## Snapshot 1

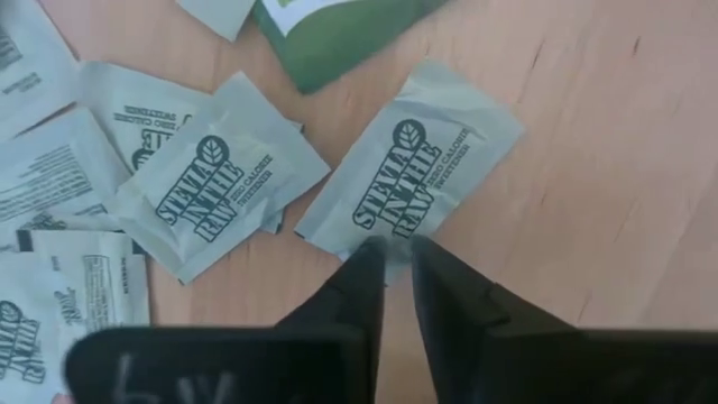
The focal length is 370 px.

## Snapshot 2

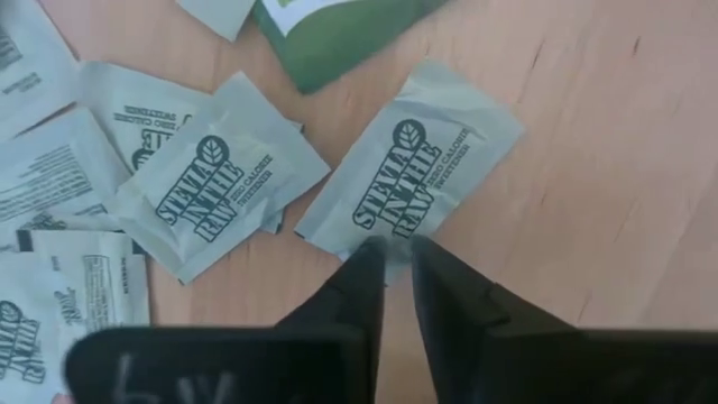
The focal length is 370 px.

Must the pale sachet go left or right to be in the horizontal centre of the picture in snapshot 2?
Right.
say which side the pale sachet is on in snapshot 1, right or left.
Left.
